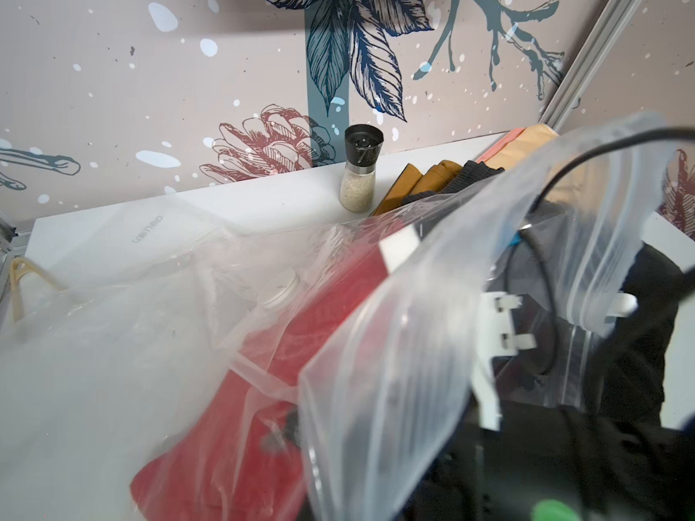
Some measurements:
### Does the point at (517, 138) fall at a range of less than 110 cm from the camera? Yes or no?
yes

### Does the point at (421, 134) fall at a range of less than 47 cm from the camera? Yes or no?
no

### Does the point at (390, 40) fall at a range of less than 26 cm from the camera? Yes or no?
no

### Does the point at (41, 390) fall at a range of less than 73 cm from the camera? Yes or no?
yes

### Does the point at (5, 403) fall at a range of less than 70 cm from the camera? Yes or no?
yes

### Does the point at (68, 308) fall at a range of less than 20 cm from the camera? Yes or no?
no

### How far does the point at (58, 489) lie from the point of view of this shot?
roughly 28.8 cm

